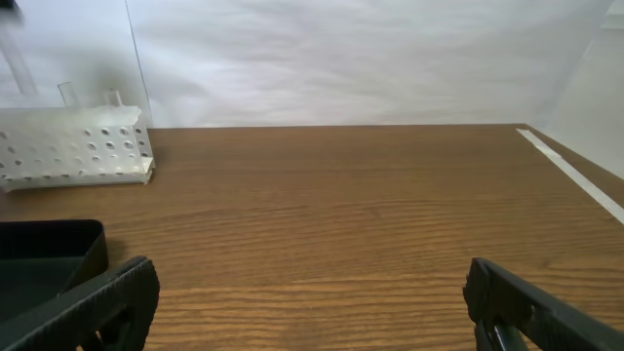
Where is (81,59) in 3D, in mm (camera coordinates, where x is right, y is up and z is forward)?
(-384, 197, 524)

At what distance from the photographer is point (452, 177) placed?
0.486 meters

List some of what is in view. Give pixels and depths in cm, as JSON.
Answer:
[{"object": "rack", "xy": [79, 146], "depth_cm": 40.1}, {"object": "tray", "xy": [49, 248], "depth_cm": 31.3}]

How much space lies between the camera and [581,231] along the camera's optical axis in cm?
39.0

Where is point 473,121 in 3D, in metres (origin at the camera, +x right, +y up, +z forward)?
(0.341, 0.122, 0.672)

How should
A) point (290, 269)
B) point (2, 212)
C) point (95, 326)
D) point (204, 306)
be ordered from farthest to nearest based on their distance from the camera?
1. point (2, 212)
2. point (290, 269)
3. point (204, 306)
4. point (95, 326)

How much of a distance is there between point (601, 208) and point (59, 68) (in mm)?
854

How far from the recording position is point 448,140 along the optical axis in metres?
0.599

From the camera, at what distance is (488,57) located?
0.596 metres

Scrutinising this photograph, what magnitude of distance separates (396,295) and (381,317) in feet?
0.098

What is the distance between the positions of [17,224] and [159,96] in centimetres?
33.2

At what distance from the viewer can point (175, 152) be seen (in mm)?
522

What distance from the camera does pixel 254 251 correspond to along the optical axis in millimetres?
342

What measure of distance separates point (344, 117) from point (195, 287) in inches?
17.36

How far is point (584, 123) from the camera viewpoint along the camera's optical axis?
0.598m

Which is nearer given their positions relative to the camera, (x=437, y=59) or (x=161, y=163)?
(x=161, y=163)

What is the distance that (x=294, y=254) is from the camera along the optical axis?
13.37 inches

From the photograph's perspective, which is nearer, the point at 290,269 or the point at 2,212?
the point at 290,269
